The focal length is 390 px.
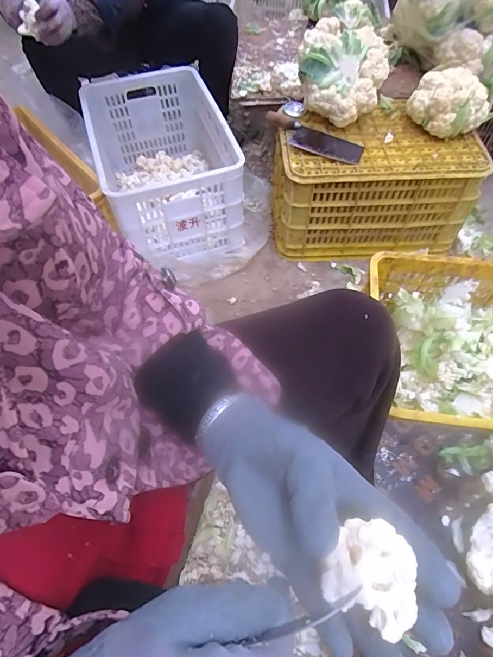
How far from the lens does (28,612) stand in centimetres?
22.3

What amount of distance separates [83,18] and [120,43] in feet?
1.441

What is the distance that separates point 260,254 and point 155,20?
2.906 feet

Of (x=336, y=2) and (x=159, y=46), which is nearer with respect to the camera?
(x=336, y=2)

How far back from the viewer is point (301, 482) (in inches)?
10.02

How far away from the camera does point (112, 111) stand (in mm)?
1263

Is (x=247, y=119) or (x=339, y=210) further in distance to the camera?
(x=247, y=119)

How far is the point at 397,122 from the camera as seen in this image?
1085mm

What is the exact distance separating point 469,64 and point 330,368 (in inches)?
41.96

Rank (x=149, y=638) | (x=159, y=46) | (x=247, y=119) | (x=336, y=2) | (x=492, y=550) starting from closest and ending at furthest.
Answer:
(x=149, y=638), (x=492, y=550), (x=336, y=2), (x=159, y=46), (x=247, y=119)

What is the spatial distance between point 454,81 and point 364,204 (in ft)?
1.145

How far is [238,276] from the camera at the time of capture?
1161mm

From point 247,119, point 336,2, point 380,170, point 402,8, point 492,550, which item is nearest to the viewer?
point 492,550

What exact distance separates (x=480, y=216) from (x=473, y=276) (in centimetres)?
61.8

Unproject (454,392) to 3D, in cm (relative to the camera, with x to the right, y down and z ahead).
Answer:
(45.5, 13.9, 85.5)

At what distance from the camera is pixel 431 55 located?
1096 mm

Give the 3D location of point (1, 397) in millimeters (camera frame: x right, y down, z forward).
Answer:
(-110, 31, 176)

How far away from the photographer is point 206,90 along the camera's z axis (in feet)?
3.747

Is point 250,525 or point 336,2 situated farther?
point 336,2

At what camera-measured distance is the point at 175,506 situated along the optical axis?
1.267 ft

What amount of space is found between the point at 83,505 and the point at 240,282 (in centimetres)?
95.1

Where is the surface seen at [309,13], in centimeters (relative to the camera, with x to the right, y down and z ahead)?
(20.8, -104.3, 129.6)

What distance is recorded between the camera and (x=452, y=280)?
33.73 inches
